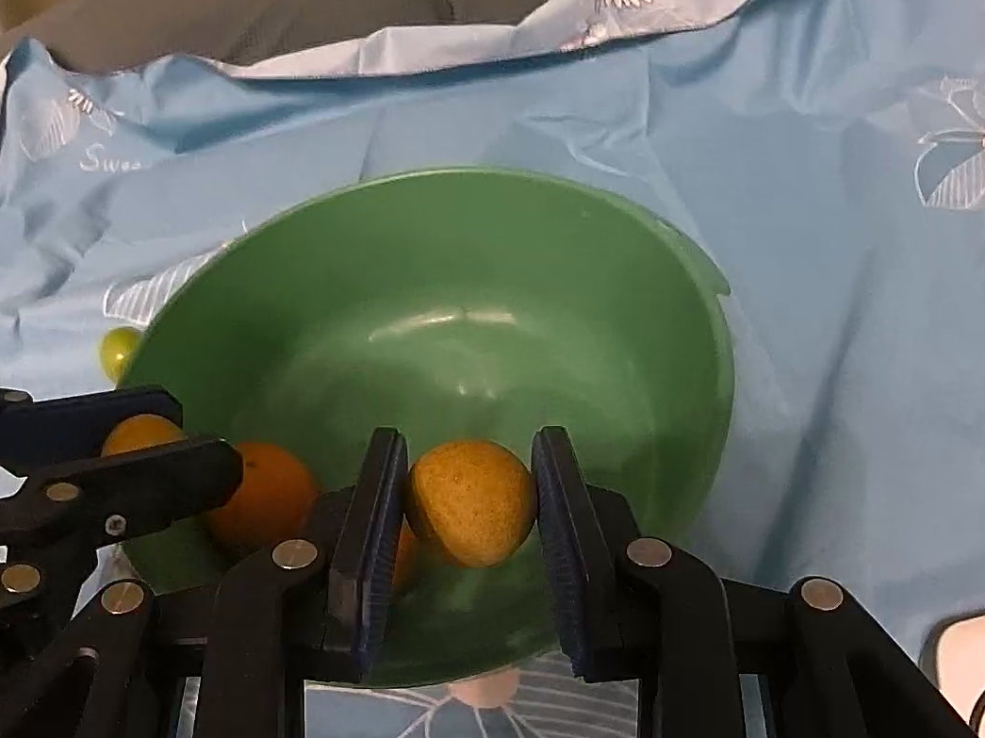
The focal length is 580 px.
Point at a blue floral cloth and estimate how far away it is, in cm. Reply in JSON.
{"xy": [909, 238], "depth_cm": 30.3}
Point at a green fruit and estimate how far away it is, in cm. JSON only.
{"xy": [113, 349], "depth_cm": 28.0}
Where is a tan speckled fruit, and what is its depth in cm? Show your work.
Location: (469, 498)
Edges: (414, 462), (526, 535)
Apparent span = sqrt((526 - 414)**2 + (535 - 462)**2) = 134 px
True span ~ 2.6 cm
Distance = focal length * true span / apparent span = 580 * 2.6 / 134 = 11.3 cm
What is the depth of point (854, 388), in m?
0.226
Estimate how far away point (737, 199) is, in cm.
35.5
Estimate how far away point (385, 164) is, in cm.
42.2
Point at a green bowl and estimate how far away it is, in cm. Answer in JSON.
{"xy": [449, 302], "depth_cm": 27.6}
